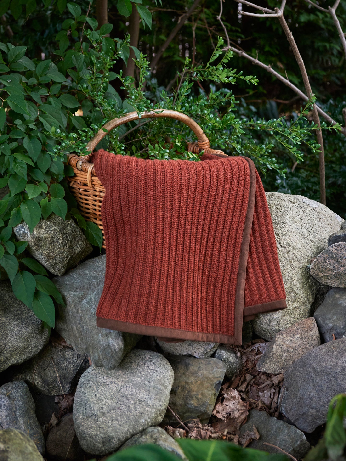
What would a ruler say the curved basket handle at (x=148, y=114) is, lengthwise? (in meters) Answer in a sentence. End to end, the curved basket handle at (x=148, y=114) spans about 0.35m.
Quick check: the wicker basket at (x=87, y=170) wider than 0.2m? yes
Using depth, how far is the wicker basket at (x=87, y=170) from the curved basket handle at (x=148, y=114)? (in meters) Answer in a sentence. The straight-line distance between the wicker basket at (x=87, y=170) and the curved basket handle at (x=148, y=114) is 0.27m.
